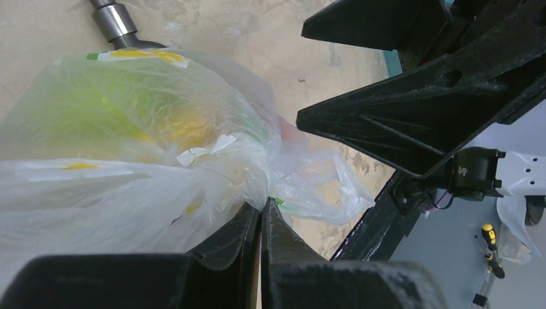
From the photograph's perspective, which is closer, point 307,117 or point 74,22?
point 307,117

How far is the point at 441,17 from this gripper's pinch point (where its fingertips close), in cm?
14.6

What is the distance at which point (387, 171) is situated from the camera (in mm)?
519

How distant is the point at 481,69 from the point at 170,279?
0.139m

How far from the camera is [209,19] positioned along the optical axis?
1.034 feet

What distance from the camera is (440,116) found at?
0.465ft

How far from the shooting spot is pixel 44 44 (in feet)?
0.766

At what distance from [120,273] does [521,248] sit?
1.123 metres

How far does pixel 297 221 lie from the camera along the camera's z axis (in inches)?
15.60

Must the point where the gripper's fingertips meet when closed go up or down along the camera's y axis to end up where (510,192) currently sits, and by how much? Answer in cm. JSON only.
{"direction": "down", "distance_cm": 3.0}

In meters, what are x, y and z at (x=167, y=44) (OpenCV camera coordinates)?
(-0.116, -0.119, 0.290)

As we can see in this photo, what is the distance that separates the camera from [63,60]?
240mm

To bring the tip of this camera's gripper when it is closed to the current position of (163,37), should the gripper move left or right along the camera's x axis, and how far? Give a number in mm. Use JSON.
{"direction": "left", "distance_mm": 111}

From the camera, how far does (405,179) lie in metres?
0.534

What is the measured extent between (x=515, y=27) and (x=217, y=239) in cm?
13.7

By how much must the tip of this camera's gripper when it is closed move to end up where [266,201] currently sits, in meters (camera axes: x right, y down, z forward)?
(0.002, -0.002, -0.011)

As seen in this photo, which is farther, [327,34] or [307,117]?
[327,34]

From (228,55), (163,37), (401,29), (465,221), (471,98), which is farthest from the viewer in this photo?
(465,221)

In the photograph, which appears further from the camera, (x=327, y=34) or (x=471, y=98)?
(x=327, y=34)

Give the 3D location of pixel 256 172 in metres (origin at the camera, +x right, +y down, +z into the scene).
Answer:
(-0.011, 0.009, 0.152)

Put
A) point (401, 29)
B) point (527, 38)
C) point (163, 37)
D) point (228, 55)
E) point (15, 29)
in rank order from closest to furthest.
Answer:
1. point (527, 38)
2. point (401, 29)
3. point (15, 29)
4. point (163, 37)
5. point (228, 55)

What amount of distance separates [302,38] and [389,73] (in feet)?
0.663

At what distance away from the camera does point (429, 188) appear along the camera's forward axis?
0.539 meters

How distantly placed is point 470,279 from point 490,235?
12.9 cm

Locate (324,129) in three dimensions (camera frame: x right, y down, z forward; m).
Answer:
(0.027, -0.016, 0.160)

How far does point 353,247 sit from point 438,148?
1.161 feet

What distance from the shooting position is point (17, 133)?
223 mm
